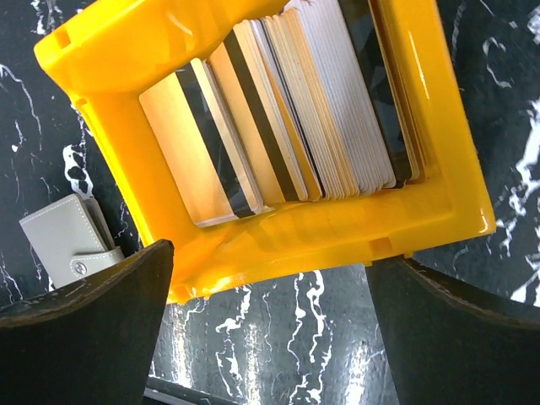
To line the gripper up with the card holder at (68, 234), it needs to move 0.15 m to the left.
The along-axis distance from the fingertips to the card holder at (68, 234) works out to 0.06 m.
